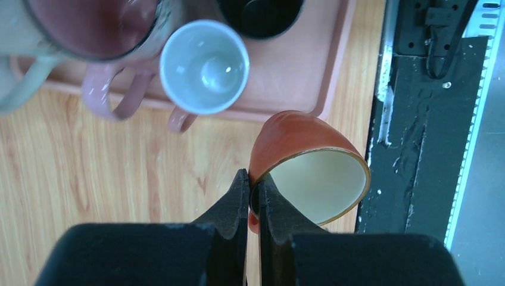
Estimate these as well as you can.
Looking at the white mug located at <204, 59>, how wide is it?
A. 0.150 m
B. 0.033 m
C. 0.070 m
C

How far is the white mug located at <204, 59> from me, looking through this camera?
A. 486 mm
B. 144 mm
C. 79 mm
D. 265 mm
D

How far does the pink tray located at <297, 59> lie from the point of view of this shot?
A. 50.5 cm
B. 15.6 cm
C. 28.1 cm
C

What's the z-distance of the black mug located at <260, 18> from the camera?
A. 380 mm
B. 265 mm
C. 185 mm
B

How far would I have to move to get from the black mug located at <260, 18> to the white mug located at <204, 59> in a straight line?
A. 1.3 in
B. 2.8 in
B

